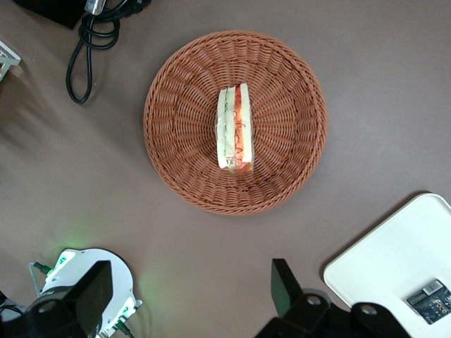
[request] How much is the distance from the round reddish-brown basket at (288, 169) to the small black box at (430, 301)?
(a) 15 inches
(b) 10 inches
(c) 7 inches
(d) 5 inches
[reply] (a)
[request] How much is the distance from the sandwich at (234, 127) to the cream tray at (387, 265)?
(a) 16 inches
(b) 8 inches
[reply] (a)
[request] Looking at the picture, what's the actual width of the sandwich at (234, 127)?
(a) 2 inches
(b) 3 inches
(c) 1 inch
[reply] (a)
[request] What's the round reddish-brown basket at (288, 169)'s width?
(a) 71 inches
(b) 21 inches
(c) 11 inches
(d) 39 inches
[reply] (c)
